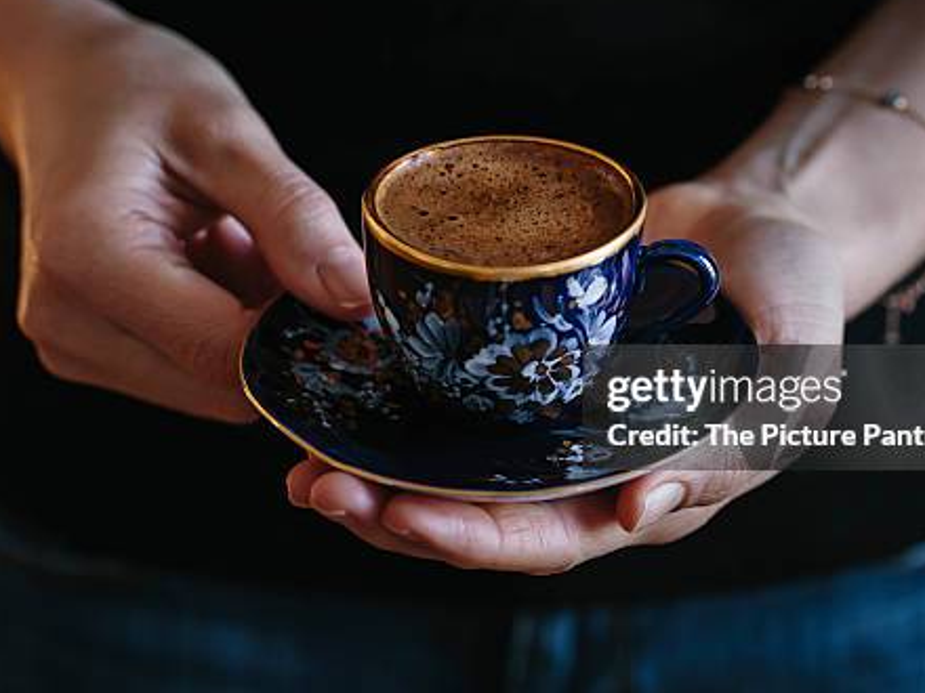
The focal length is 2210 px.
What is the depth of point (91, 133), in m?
0.52
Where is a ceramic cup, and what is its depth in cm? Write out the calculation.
Pixel: (522, 309)
Endpoints: (383, 326), (720, 280)
Size in pixels = sqrt((720 - 383)^2 + (326 - 280)^2) = 340 px
Real size ≈ 7.2 cm
Distance = focal length * real size / size in pixels = 2210 * 7.2 / 340 = 46.8 cm
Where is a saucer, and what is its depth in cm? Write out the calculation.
Pixel: (421, 439)
Endpoints: (244, 389), (715, 418)
Size in pixels = sqrt((715 - 244)^2 + (418 - 389)^2) = 472 px
Real size ≈ 10.2 cm
Distance = focal length * real size / size in pixels = 2210 * 10.2 / 472 = 47.8 cm
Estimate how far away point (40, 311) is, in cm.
53.2
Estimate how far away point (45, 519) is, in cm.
62.7
